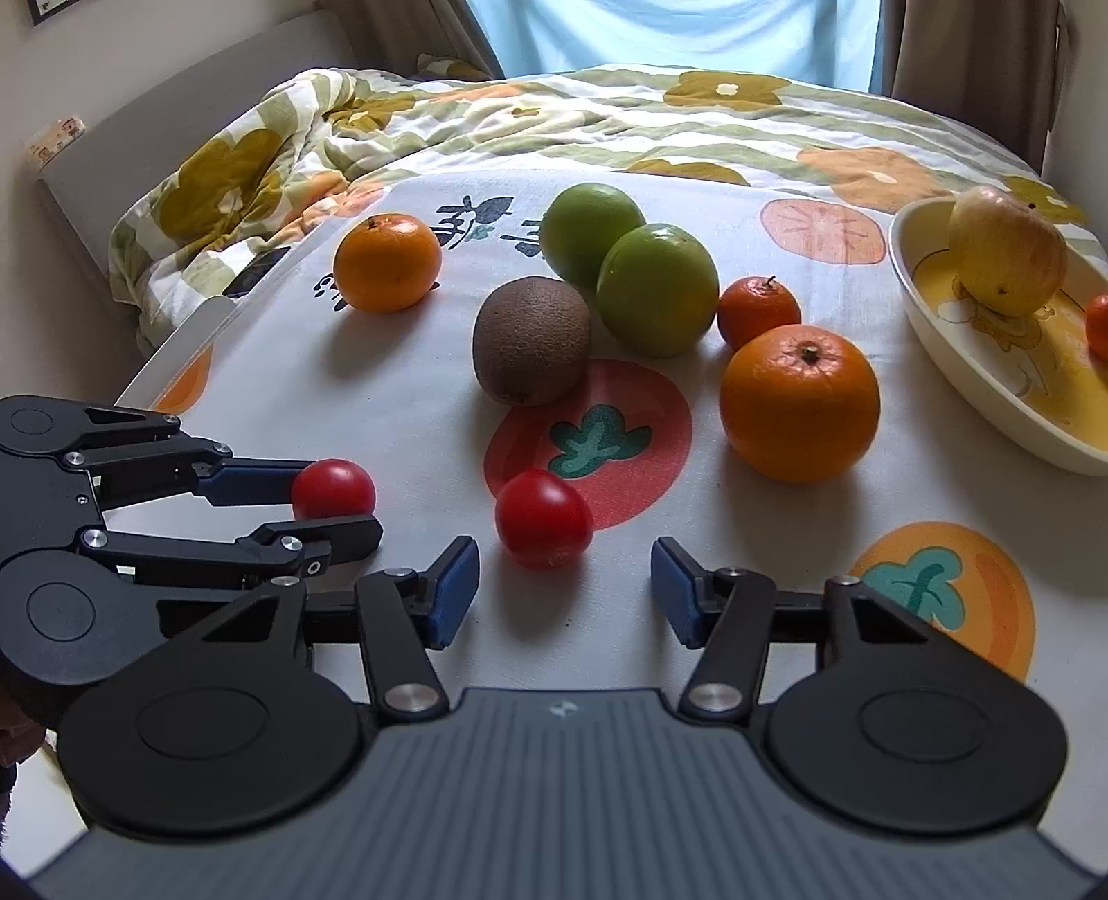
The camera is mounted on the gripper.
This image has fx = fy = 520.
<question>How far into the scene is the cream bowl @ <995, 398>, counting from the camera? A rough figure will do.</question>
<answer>14 centimetres</answer>
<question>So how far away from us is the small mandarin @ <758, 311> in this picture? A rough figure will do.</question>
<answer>20 centimetres</answer>
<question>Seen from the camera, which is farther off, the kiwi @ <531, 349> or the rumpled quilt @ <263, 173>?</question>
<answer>the rumpled quilt</answer>
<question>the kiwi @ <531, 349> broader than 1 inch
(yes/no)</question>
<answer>yes</answer>
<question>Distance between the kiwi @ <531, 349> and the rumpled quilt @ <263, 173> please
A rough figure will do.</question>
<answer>97 centimetres</answer>
